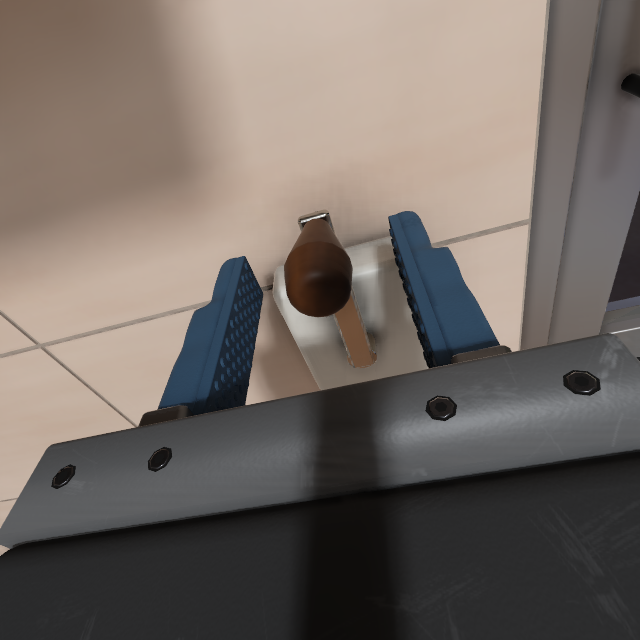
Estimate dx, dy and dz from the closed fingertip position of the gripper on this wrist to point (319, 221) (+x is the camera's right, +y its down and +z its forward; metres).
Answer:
(-0.001, -0.016, 0.006)

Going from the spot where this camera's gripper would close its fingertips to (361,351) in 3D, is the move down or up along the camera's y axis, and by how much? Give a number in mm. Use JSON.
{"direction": "down", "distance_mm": 43}

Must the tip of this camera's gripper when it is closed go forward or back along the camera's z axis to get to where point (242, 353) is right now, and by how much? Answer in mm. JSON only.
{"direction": "back", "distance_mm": 27}

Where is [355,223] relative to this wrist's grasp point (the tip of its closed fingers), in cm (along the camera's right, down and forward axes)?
(1.9, -2.9, 6.5)

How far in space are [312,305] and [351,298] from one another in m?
0.061

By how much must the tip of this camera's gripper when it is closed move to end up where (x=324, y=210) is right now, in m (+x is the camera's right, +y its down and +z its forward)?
(0.001, -0.021, 0.010)

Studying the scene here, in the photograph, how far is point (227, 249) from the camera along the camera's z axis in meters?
0.227

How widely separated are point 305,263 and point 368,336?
0.355 feet

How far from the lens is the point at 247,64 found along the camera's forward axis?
16.4 centimetres

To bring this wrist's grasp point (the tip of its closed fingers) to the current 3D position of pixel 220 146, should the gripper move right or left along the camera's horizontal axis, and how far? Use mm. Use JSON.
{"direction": "left", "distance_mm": 49}

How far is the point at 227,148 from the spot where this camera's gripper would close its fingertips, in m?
0.082

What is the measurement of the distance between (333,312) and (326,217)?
0.153 ft

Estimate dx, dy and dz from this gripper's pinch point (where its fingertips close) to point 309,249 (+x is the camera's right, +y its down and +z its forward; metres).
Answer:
(-0.004, 0.000, -0.018)

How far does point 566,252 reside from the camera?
0.252 metres

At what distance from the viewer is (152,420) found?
9.2cm

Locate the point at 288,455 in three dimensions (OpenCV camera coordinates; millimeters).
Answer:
(-5, 22, 63)

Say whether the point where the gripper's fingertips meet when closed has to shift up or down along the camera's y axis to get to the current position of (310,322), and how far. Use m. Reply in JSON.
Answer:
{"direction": "down", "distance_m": 0.026}

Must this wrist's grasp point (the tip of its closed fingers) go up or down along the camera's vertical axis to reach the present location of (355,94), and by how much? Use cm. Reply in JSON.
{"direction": "up", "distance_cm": 7.6}

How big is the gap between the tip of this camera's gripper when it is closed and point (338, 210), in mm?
69

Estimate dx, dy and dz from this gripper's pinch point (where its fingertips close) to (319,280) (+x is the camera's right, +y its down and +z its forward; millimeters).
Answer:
(-1, 11, -24)
